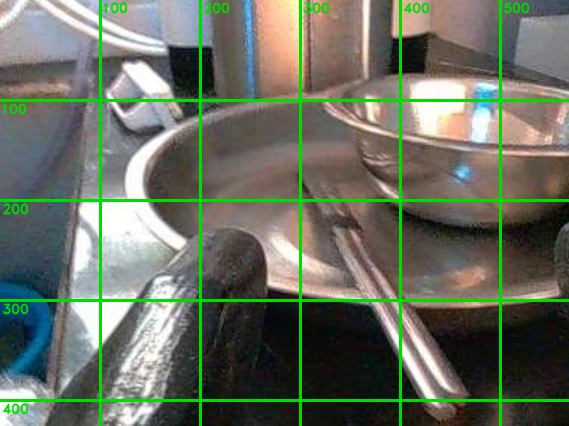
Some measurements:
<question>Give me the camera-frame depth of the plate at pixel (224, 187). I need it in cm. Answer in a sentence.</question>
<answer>It's roughly 25.7 cm from the lens.</answer>
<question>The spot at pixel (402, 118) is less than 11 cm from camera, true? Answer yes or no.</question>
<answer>no</answer>
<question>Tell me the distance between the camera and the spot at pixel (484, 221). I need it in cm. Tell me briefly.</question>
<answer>Somewhere near 21.9 cm.</answer>
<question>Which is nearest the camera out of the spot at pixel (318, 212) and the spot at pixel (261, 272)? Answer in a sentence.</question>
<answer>The spot at pixel (261, 272) is closer to the camera.</answer>
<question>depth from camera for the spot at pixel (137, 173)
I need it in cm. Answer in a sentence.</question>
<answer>I'd say 20.6 cm.</answer>
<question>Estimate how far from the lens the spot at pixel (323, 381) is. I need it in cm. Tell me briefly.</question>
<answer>16.5 cm or so.</answer>
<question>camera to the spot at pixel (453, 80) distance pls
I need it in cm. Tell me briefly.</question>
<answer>28.3 cm, roughly.</answer>
